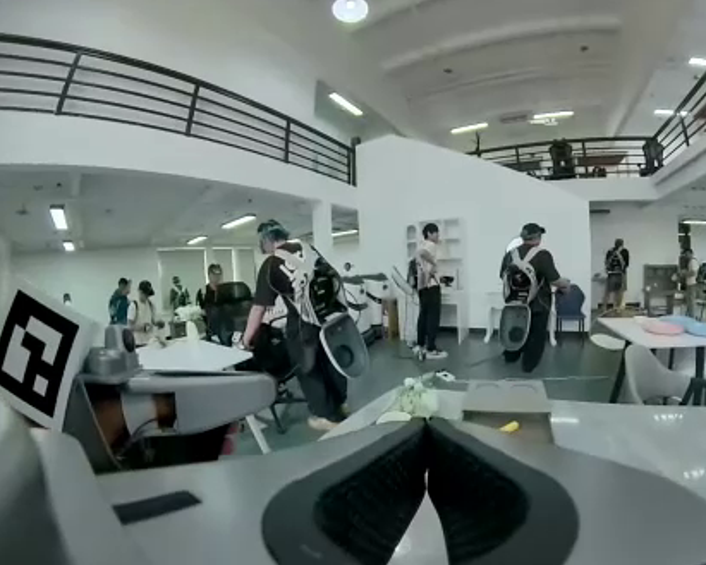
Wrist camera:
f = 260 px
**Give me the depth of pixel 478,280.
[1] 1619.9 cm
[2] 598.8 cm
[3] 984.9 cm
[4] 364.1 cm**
4

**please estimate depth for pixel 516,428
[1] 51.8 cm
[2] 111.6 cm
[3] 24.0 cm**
1

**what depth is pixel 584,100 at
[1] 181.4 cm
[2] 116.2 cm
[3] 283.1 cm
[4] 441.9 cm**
4

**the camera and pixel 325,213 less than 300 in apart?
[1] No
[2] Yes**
2

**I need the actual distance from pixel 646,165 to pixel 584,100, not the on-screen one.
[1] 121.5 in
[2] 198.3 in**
1

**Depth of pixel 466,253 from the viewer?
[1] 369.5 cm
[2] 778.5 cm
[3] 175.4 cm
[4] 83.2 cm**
1

